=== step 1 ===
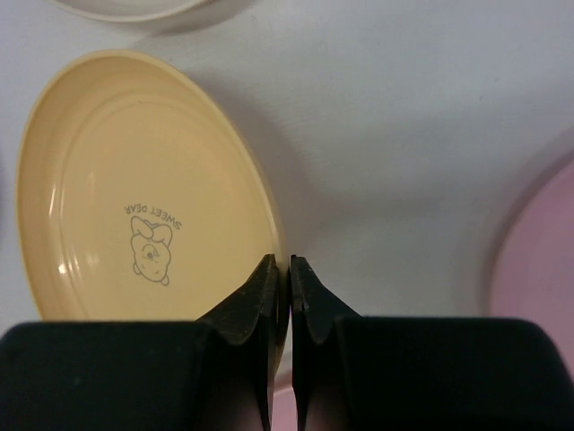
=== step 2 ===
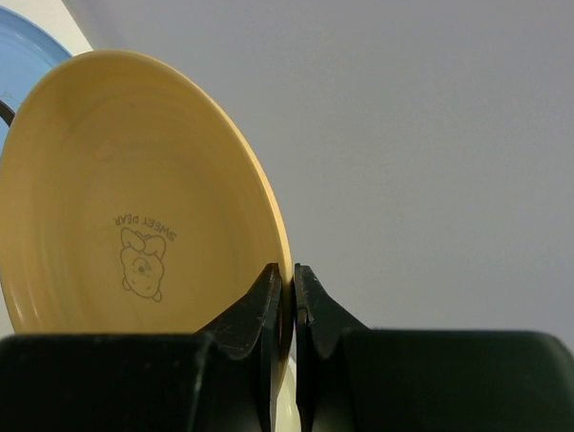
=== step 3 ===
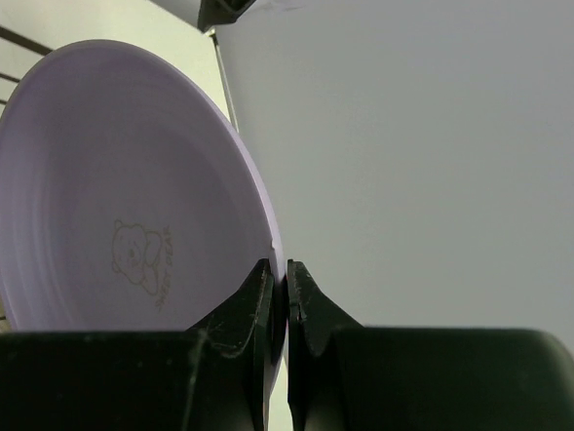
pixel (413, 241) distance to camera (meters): 0.659
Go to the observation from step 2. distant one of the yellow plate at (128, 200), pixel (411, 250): pixel (411, 250)
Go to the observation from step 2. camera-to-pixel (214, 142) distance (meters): 0.154
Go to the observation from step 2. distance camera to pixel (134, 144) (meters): 0.178
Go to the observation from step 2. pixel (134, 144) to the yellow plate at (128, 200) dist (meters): 0.028
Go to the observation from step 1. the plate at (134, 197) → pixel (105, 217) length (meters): 0.027
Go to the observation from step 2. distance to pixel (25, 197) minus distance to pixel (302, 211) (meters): -0.441
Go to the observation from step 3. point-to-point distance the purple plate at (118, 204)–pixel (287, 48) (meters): 0.614
